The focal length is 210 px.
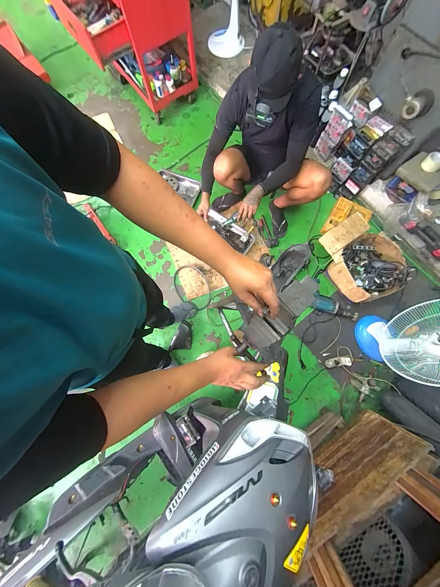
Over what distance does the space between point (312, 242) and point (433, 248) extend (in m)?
0.65

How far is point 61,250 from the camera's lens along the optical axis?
8.86 inches

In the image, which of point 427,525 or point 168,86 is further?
point 168,86

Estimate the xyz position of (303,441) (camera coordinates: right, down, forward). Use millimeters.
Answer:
(246, 435, 621)

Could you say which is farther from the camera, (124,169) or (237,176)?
(237,176)

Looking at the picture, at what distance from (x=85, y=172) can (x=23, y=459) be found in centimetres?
38.7

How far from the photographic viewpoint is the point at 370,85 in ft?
3.73

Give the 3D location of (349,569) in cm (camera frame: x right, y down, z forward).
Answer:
(37.2, 79.2, 60.6)

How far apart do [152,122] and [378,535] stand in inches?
102.90

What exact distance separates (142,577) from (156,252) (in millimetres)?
1364

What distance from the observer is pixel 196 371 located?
0.47 meters

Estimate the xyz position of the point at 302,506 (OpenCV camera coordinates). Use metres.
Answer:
(0.203, 0.526, 0.522)

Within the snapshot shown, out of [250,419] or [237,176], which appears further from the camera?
[237,176]

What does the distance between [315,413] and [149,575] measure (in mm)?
1083

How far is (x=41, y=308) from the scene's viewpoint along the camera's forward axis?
21.1 cm

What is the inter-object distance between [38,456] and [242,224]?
1445 millimetres

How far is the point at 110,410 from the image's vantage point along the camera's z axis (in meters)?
0.36

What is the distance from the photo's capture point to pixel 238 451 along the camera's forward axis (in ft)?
1.80

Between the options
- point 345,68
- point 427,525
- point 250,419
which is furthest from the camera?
point 345,68

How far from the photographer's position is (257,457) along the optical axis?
54.0 cm

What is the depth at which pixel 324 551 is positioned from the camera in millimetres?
633

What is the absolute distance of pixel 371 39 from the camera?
149.6 cm

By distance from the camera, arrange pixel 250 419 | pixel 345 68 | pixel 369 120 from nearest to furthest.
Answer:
pixel 250 419
pixel 369 120
pixel 345 68
